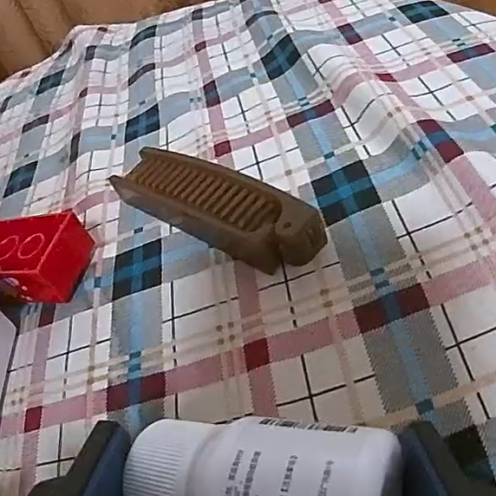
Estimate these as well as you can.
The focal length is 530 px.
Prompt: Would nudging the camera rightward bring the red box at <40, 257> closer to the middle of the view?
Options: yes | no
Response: no

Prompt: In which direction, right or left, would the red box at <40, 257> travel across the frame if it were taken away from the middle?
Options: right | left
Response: left

